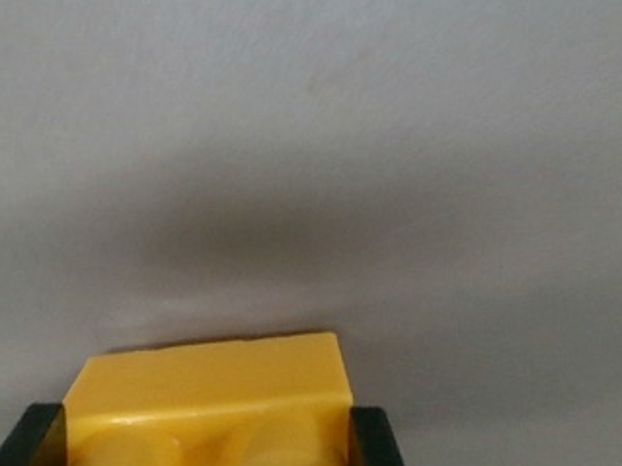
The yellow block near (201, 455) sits 15.8 cm from the camera.
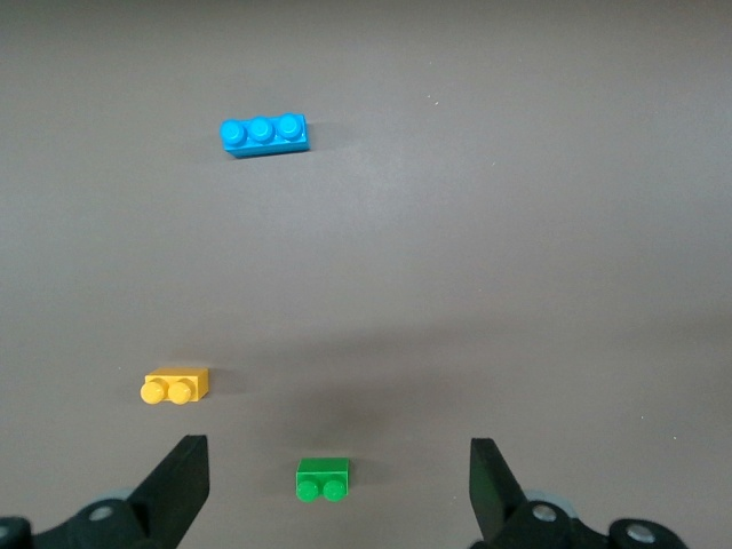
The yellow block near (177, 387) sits 50.7 cm from the camera.
